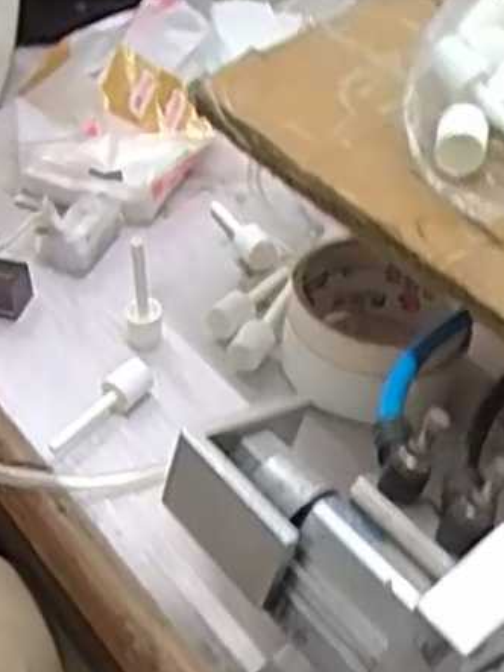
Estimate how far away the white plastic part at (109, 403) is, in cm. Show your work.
Edge pixels: (51, 452), (148, 368)
Real size ≈ 6.3 cm
Apparent size = √((148 − 51)² + (452 − 368)²) = 128 px
Focal length ≈ 940 px
Distance = focal length × real size ÷ apparent size = 940 × 6.3 ÷ 128 = 46.3 cm
